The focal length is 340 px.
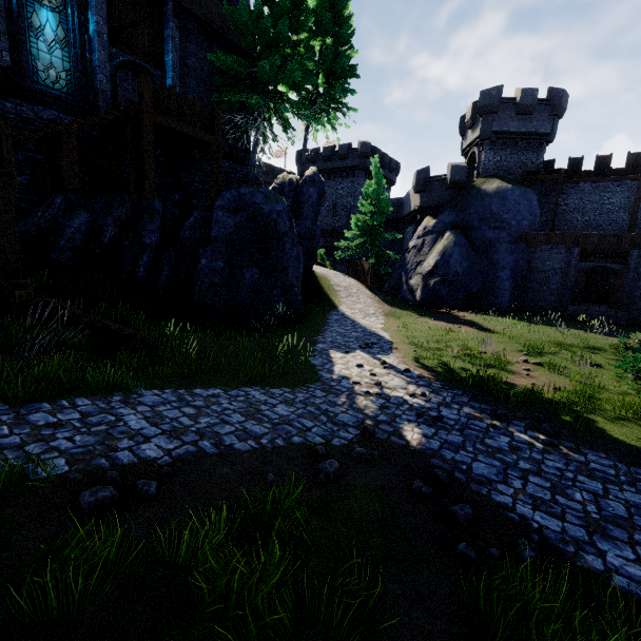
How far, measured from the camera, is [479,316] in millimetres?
21311

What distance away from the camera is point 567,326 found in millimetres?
19617

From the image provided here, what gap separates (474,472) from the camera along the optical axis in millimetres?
5773

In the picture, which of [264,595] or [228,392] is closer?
[264,595]

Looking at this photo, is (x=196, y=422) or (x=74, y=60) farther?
(x=74, y=60)

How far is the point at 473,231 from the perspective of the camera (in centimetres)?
2624

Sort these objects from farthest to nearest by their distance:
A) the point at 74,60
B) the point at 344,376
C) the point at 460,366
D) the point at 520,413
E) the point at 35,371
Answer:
the point at 74,60 > the point at 460,366 > the point at 344,376 > the point at 520,413 > the point at 35,371

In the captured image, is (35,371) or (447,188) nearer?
(35,371)

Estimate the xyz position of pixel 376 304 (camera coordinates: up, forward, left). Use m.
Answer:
(1.07, 22.06, -3.70)

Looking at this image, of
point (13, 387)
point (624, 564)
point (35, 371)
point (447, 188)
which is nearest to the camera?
point (624, 564)

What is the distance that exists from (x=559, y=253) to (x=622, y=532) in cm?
2435

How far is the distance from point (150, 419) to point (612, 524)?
281 inches

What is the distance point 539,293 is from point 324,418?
24236mm

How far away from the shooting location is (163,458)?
182 inches

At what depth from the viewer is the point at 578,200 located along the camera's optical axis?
1111 inches

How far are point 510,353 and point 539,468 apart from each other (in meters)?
8.66

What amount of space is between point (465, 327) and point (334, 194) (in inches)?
1301

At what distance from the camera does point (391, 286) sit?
3236 cm

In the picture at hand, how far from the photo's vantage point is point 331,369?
10.6 m

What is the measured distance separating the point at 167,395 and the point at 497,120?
32.5 meters

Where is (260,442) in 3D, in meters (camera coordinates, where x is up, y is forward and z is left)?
(-2.02, 5.61, 0.99)

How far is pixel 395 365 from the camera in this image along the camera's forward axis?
11338 millimetres

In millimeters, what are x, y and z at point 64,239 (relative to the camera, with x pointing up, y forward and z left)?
(2679, 11295, 8488)
